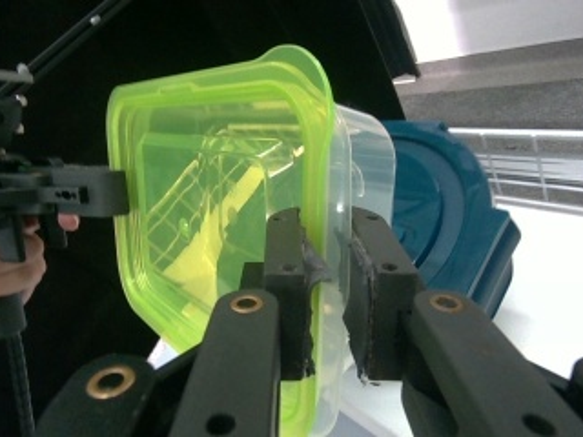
Hey, which is nearer the camera, point (465, 319) or point (179, 19)? Answer in a sentence.
Depth-wise, of point (465, 319) and point (179, 19), the nearer is point (465, 319).
Report the depth value at point (476, 20). Roughly is fine. Answer in a sentence.
Point (476, 20) sits 146 cm from the camera.
Estimate how far from the lens point (436, 132) is. Roughly is fine. Answer in a sentence.
The distance from the camera to point (436, 132) is 21 cm.
80 cm: is point (117, 301) farther than that from the camera? (yes/no)
yes
Now determine: point (112, 68) or point (427, 93), which is farther from the camera? Answer in a sentence.
Of point (112, 68) and point (427, 93), the more distant from the viewpoint is point (427, 93).
Tell me the distance between point (117, 301) and point (476, 20). Roughly is fine. Answer in a sentence.
The distance of point (117, 301) from point (476, 20) is about 162 cm.
Please compute the straight-line distance between point (112, 68) and point (465, 319). Roughly is fine. Answer in a sentence.
The distance from point (112, 68) to point (465, 319) is 123 cm.
Measure how far point (179, 19) and point (427, 93) are from each other. Roughly is fine. Answer in a sentence.
Point (179, 19) and point (427, 93) are 101 cm apart.
